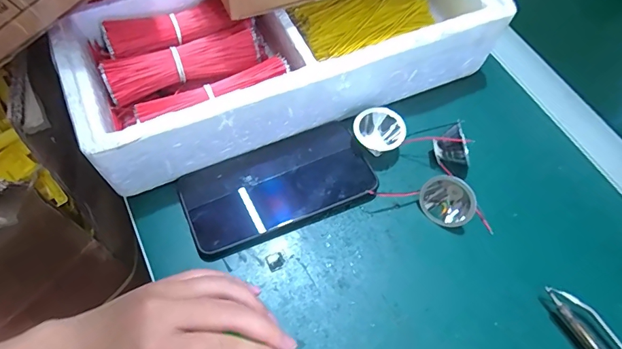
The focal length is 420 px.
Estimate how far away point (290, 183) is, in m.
0.362
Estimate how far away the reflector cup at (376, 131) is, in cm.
38.0
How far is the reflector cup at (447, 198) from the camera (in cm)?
34.9
